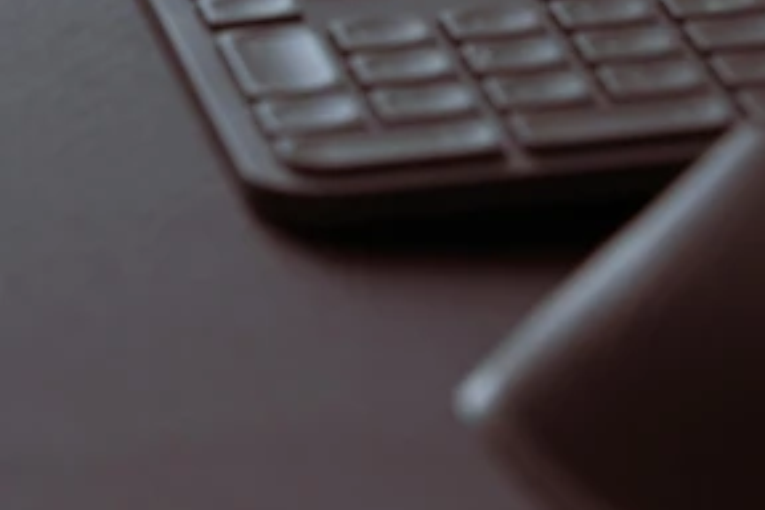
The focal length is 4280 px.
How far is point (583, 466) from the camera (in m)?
0.63
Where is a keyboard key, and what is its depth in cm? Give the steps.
Location: (391, 150)
Endpoints: (280, 158), (500, 139)
Apparent span = sqrt((500 - 280)^2 + (158 - 139)^2) = 221 px
Physical span: about 3.6 cm
Distance from the camera = focal length * physical span / apparent span = 4280 * 3.6 / 221 = 69.7 cm
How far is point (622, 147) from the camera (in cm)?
70.5
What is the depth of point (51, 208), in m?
0.71
